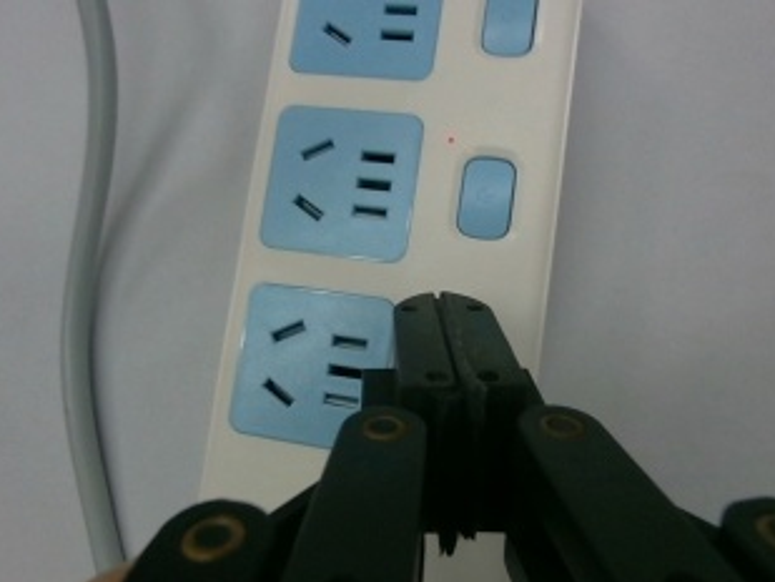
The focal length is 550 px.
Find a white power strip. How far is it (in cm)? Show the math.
Position in the image: (402, 204)
Edges: (244, 228), (547, 273)
Span in the image = sqrt((547 - 244)**2 + (273 - 228)**2) = 306 px
Actual span ~ 6.9 cm
Depth = focal length * actual span / span in the image = 550 * 6.9 / 306 = 12.4 cm
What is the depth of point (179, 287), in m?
0.158
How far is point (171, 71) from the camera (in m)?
0.166
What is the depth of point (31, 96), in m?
0.172
